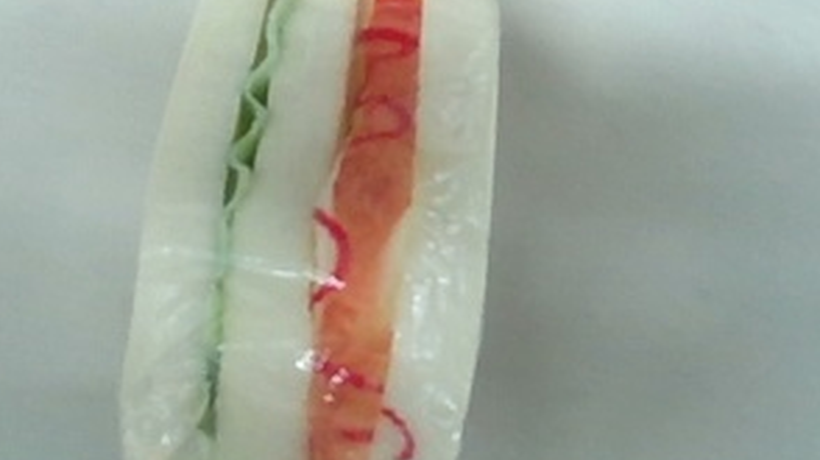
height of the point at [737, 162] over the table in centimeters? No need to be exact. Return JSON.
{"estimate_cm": 0}
